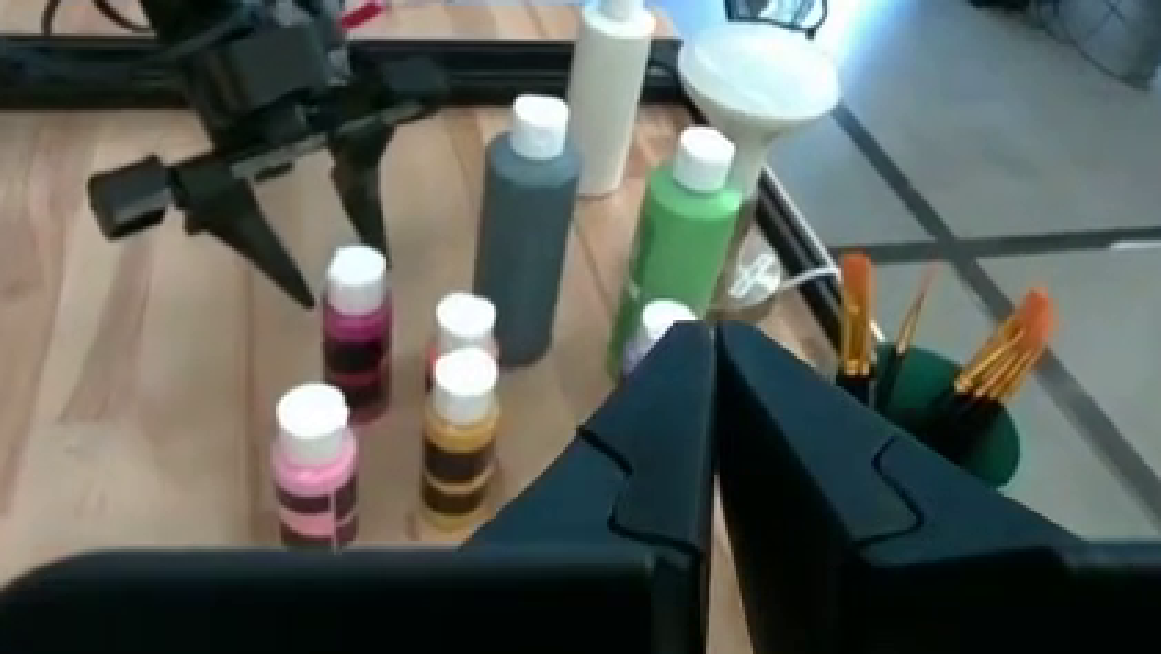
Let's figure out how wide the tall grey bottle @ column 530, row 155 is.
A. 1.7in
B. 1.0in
A
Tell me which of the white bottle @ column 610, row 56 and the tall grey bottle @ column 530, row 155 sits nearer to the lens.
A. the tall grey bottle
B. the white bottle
A
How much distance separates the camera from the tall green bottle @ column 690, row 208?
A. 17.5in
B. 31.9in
A
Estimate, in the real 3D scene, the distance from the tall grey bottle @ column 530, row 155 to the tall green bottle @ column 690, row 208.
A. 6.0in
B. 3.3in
B
